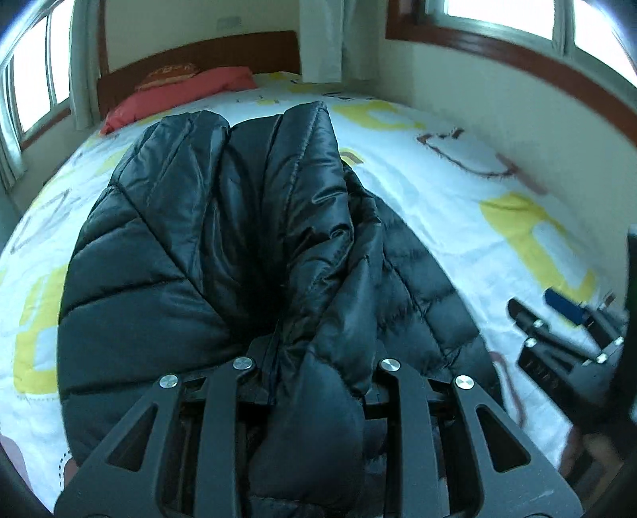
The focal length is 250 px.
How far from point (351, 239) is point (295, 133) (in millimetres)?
84

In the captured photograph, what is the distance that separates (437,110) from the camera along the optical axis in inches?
23.37

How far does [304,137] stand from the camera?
142 millimetres

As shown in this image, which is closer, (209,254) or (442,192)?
(209,254)

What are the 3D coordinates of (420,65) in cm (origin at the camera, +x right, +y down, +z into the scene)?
(33.9, -62.7, 56.1)

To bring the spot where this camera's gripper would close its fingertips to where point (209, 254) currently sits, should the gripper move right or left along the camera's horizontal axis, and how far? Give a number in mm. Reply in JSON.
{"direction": "left", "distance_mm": 69}

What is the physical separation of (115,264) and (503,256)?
0.40 metres

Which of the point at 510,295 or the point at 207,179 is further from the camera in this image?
the point at 510,295

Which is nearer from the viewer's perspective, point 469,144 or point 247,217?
point 247,217

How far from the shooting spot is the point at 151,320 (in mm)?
128

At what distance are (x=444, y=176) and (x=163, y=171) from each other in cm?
40.8

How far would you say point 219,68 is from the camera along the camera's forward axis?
36.95 inches

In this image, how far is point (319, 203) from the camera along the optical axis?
4.82 inches

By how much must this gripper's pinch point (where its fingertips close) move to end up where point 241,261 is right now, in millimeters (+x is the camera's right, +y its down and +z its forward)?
(-48, -33, 20)

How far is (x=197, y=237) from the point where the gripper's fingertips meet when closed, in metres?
0.10

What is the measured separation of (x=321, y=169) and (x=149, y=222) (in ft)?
0.40

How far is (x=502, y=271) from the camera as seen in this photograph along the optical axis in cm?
23.0

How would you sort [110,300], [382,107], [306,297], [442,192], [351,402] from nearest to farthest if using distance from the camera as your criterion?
[351,402]
[306,297]
[110,300]
[442,192]
[382,107]

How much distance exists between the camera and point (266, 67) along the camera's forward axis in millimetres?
1239

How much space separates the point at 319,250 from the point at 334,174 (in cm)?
4.9

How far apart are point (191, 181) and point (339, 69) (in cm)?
75.6

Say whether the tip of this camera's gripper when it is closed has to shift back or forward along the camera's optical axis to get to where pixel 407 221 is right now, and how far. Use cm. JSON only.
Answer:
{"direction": "forward", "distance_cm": 15.3}

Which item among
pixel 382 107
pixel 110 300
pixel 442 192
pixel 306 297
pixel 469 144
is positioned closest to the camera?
pixel 306 297

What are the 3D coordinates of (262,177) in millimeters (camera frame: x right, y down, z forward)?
(-34, -50, 145)

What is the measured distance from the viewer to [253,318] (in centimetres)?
15.3

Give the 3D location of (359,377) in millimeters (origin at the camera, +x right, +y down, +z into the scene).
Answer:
(14, 39, 73)

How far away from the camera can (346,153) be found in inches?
16.06
